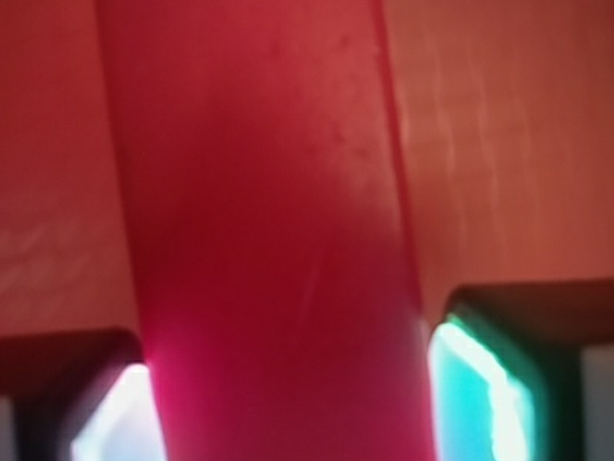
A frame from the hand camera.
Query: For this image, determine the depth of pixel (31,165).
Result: 0.104 m
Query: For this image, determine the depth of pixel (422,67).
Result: 0.101 m
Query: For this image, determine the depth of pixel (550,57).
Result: 0.102 m
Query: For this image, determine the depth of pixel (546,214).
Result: 0.108 m
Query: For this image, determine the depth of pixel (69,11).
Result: 0.098 m
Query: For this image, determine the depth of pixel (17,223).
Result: 0.106 m
